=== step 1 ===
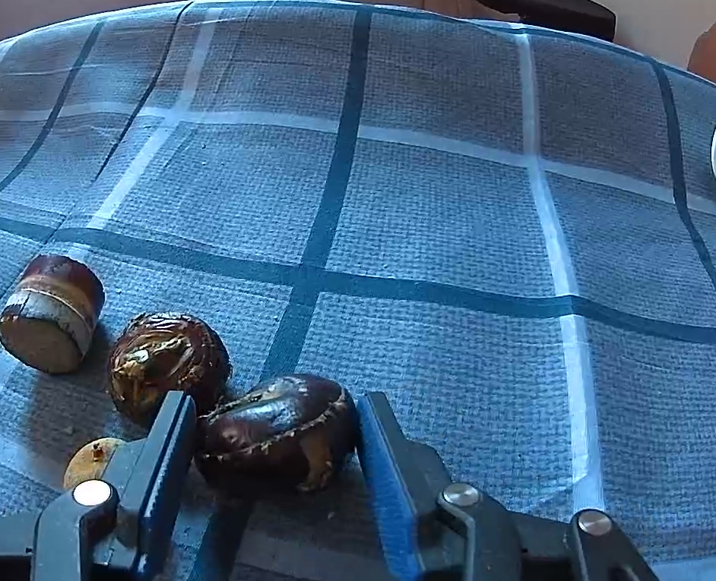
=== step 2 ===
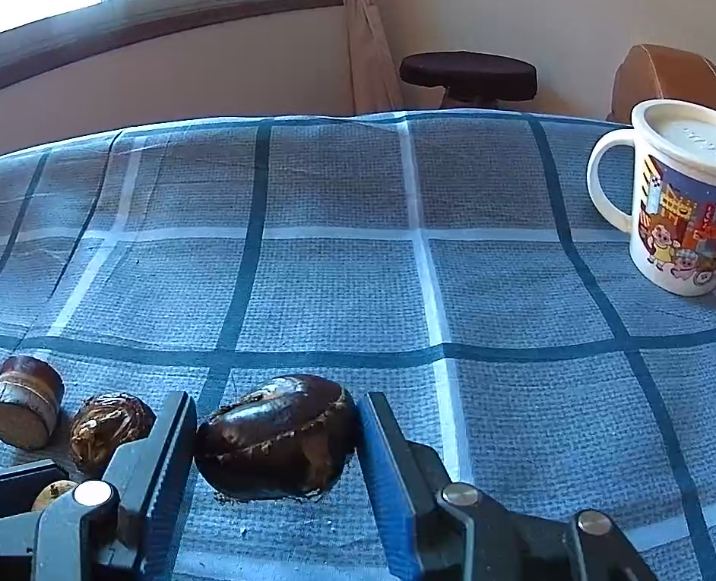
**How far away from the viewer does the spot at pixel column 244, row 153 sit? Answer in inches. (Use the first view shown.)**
9.1 in.

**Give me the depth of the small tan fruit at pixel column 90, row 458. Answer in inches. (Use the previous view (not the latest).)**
4.1 in.

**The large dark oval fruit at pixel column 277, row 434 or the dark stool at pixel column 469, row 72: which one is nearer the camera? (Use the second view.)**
The large dark oval fruit.

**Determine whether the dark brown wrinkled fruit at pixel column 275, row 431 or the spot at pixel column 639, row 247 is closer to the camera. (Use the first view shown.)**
The dark brown wrinkled fruit at pixel column 275, row 431.

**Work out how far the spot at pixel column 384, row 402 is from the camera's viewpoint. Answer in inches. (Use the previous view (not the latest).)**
4.4 in.

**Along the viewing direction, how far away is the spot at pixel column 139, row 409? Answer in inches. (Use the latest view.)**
6.5 in.

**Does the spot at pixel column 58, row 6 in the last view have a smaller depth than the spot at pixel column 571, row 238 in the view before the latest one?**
No.

